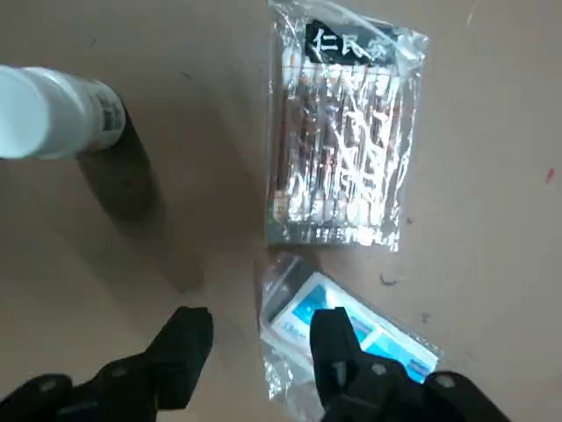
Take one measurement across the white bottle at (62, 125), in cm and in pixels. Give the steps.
Real size ≈ 3.1 cm
Edge pixels: (62, 73), (62, 156)
Apparent size = 156 - 73 = 83 px
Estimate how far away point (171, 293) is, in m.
0.190
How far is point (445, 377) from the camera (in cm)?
8.7
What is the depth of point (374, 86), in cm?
16.4
